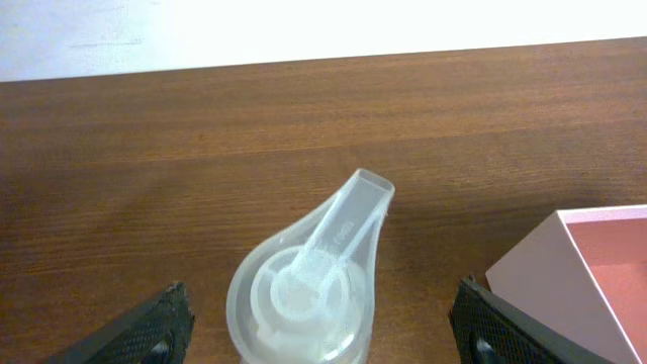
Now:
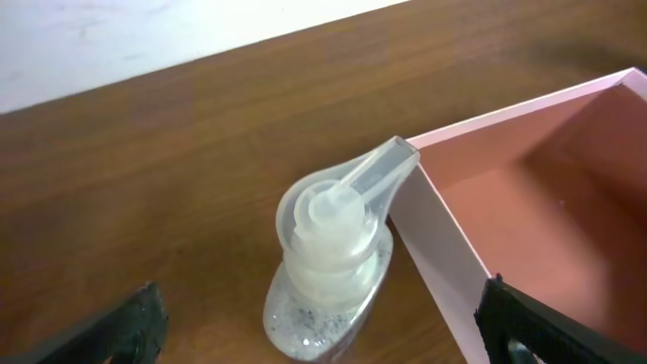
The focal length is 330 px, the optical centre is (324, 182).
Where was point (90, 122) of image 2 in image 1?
[186, 100]
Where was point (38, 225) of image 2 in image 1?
[116, 191]
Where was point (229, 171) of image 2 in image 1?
[314, 184]
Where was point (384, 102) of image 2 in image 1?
[498, 149]
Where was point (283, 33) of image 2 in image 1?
[395, 52]
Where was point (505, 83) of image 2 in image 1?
out of view
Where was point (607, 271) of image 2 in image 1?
out of view
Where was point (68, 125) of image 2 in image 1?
[166, 99]
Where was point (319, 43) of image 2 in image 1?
[432, 70]
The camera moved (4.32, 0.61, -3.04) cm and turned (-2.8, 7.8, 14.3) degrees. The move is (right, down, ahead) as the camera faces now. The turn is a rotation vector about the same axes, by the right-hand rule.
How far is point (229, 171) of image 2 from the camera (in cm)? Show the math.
In image 1: (314, 184)
Lens distortion: small
Without the rotation = (314, 184) rotated by (2.8, -7.8, -14.3) degrees = (268, 176)
Parallax in x = 268 - 229 = 39 px
Pixels from centre = 268 - 324 = -56 px
Depth = (focal length × move right - pixels from centre × move ahead) / parallax = (330 × 4.32 - (-56) × (-3.04)) / 39 = (1425.6 - 170.24) / 39 = 1255.36 / 39 = 32.2 cm
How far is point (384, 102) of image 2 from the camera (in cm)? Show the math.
In image 1: (498, 149)
Lens distortion: small
Without the rotation = (498, 149) rotated by (2.8, -7.8, -14.3) degrees = (431, 100)
Parallax in x = 431 - 384 = 47 px
Pixels from centre = 431 - 324 = 107 px
Depth = (focal length × move right - pixels from centre × move ahead) / parallax = (330 × 4.32 - 107 × (-3.04)) / 47 = (1425.6 - (-325.28)) / 47 = 1750.88 / 47 = 37.3 cm
